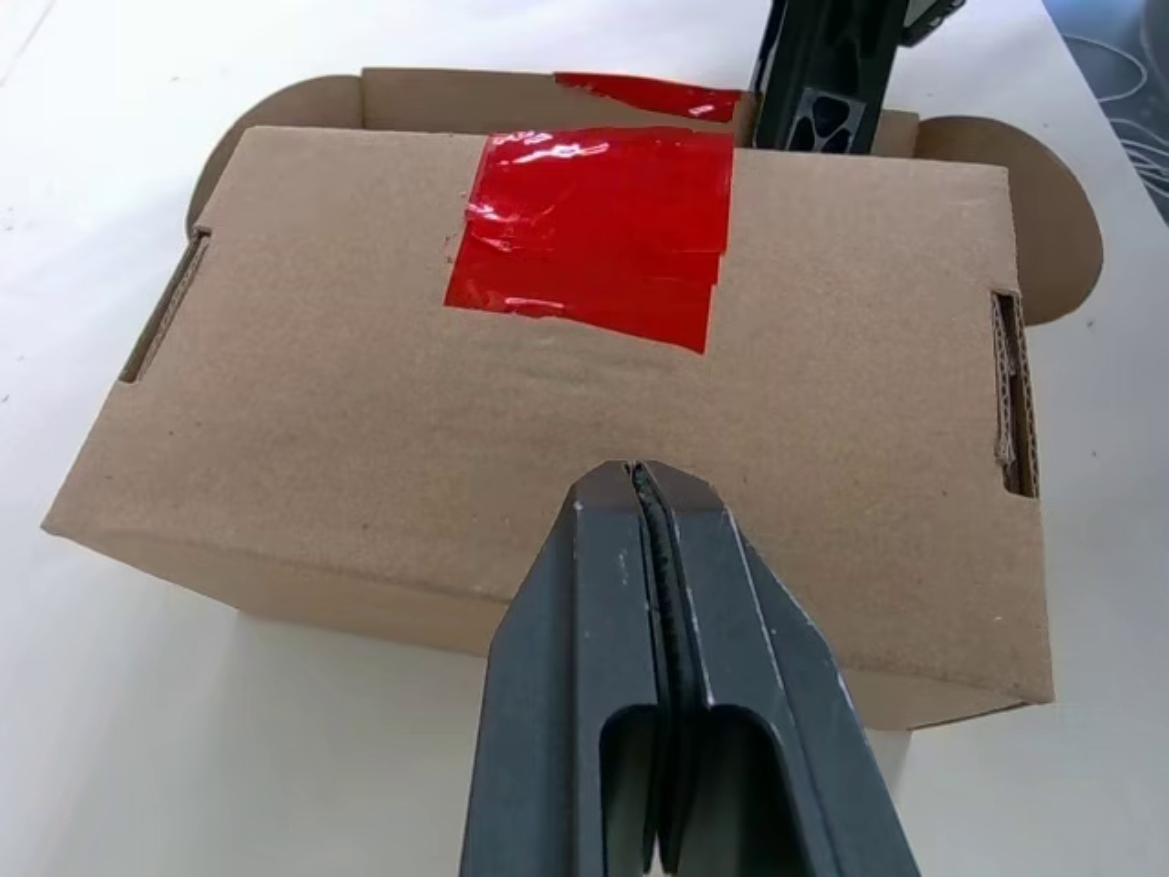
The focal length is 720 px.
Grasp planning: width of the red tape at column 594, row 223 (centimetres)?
4.6

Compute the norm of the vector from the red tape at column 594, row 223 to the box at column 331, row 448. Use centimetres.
5.7

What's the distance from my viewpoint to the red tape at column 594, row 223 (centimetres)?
12.3

